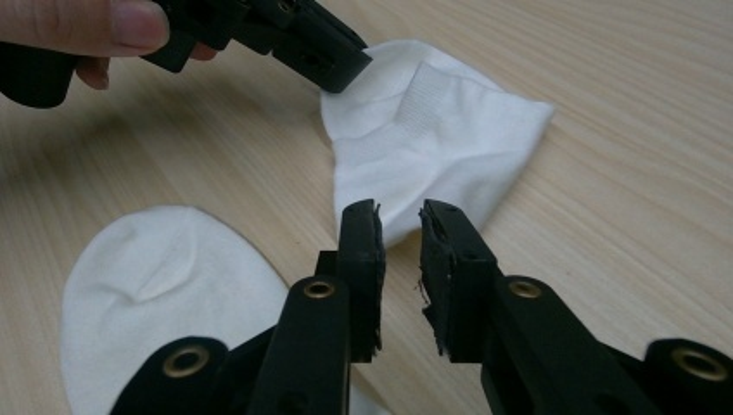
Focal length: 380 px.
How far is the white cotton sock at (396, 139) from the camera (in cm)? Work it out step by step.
Real size ≈ 9.0 cm
Edge pixels: (322, 102), (503, 192)
Size in pixels = √((503 − 322)² + (192 − 102)²) = 202 px
Depth = focal length × real size ÷ size in pixels = 380 × 9.0 ÷ 202 = 16.9 cm
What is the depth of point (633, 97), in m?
0.18
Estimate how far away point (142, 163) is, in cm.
18.2
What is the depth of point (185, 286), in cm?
14.6
